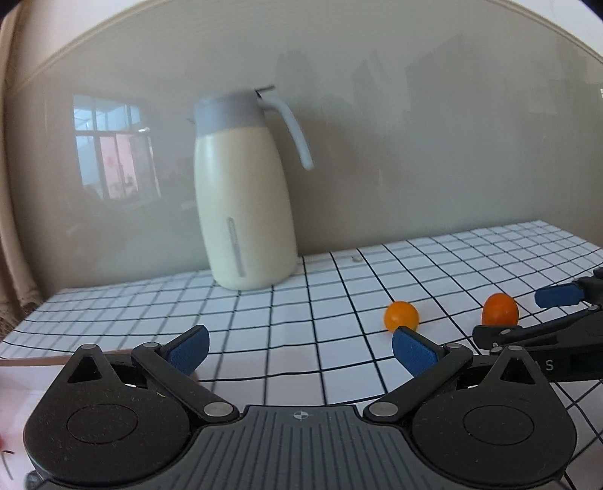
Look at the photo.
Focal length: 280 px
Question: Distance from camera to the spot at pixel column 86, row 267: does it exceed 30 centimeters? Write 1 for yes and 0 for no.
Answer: 1

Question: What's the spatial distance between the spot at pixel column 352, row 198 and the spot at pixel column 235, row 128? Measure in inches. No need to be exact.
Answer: about 9 inches

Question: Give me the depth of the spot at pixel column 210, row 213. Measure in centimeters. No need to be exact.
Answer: about 35 centimeters

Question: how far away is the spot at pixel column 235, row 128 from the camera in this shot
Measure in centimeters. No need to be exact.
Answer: about 32 centimeters

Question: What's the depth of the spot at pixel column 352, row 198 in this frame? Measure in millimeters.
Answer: about 471 millimeters

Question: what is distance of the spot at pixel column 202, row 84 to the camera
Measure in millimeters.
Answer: about 389 millimeters

